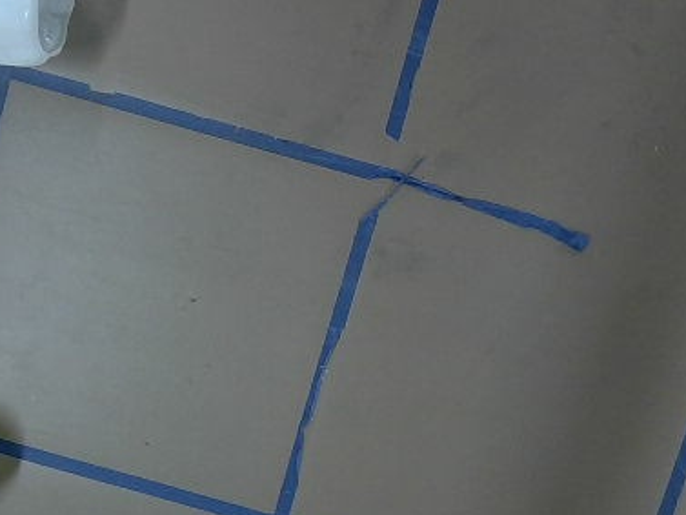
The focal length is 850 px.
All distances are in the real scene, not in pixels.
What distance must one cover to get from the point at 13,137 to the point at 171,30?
0.120 metres

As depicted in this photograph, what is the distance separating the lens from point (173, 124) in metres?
0.520

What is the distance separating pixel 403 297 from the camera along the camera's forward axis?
0.530m

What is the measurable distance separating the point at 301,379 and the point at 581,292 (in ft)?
0.602

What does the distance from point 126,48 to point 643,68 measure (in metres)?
0.316

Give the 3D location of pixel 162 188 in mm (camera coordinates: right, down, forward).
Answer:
(-112, -43, 524)

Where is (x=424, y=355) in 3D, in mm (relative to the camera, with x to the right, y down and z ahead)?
(51, 62, 534)

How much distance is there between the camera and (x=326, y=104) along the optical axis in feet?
1.701

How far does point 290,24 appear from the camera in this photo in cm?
51.4

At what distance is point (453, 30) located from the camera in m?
0.514

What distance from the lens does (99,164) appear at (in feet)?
1.715

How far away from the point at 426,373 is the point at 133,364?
0.186 meters

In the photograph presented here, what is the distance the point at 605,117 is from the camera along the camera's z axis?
1.703ft

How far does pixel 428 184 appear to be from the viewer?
0.523 m

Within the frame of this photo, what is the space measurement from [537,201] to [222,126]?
200 mm

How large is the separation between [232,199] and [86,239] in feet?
0.313

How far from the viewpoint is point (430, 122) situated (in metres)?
0.519

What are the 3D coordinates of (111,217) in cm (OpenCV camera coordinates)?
(-14.5, -2.5, 52.6)
